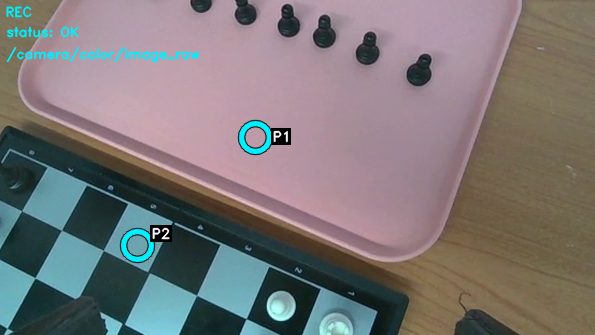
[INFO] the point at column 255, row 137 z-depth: 11 in
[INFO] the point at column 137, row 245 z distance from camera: 10 in
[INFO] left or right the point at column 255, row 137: left
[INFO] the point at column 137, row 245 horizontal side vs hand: left
